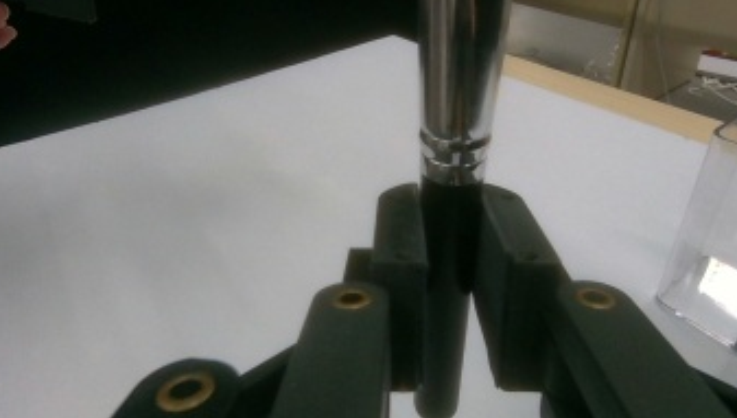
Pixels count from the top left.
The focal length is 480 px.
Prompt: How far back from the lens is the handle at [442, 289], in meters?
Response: 0.089 m.

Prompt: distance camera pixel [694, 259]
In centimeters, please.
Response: 21.4 cm.

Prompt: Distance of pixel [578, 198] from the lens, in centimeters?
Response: 32.1 cm.

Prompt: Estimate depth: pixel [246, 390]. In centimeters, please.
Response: 6.3 cm.

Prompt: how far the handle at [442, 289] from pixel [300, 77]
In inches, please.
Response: 19.0 in.

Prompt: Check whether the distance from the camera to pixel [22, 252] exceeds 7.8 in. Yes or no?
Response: Yes.

